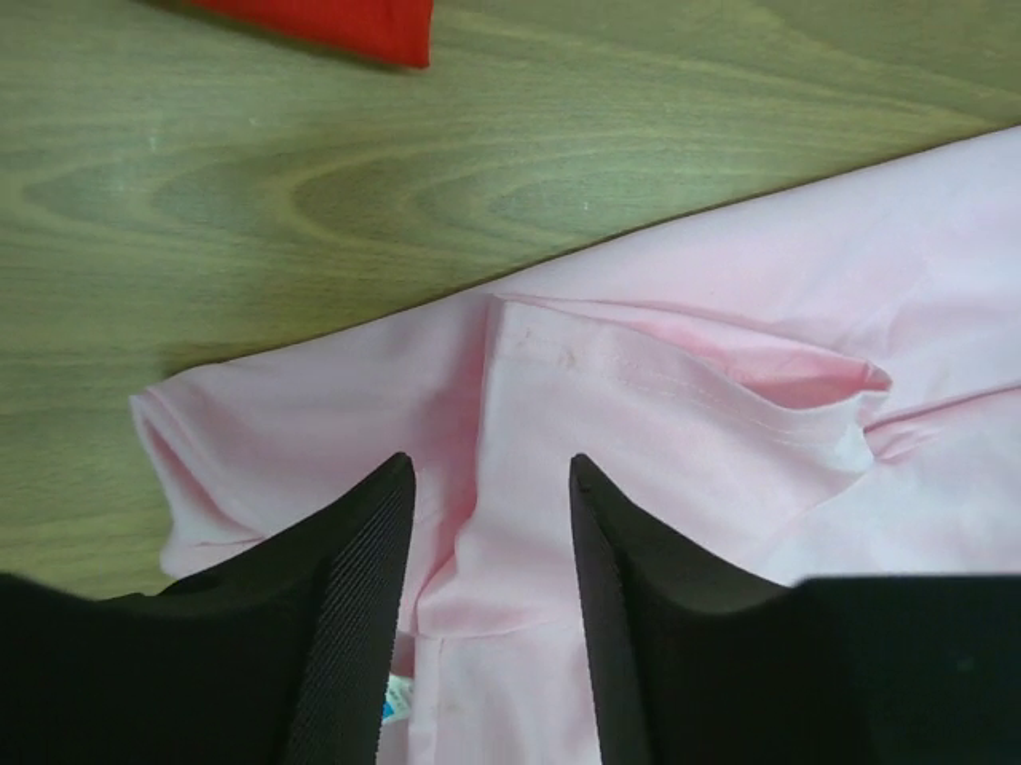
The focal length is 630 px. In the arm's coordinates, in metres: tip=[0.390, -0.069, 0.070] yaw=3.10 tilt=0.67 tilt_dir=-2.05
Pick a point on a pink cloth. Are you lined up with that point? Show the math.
Pink cloth: pixel (788, 367)
Where the gripper would land if it went straight down: (445, 413)
Error right in the picture ≈ 0.123 m
Error up in the picture ≈ 0.005 m
Picture right, in the arm's axes = (cos(yaw), sin(yaw)) = (cos(3.10), sin(3.10)) = (-0.999, 0.042)
Picture up, in the arm's axes = (-sin(yaw), cos(yaw)) = (-0.042, -0.999)
Move = error right × picture right + error up × picture up = 0.123 × (-0.999, 0.042) + 0.005 × (-0.042, -0.999) = (-0.123, 0.000) m
Target = tip + move = (0.390, -0.069) + (-0.123, 0.000) = (0.267, -0.069) m
Distance to move = √((-0.123)² + 0.000²) = 0.123 m
Lined up (within 0.02 m)? 0.123 ≥ 0.02, so no
